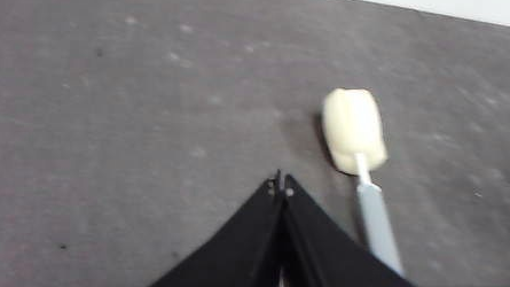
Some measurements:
- The grey handle seen at (x=379, y=235) gets reached by a sideways scan starting at the image centre if the scan goes which way, right or left?
(1) right
(2) left
- (1) right
- Nudging the grey handle seen at (x=379, y=235) sideways with fingers on its right side in the camera's view: away from the gripper or toward the gripper?
(1) away from the gripper
(2) toward the gripper
- (2) toward the gripper
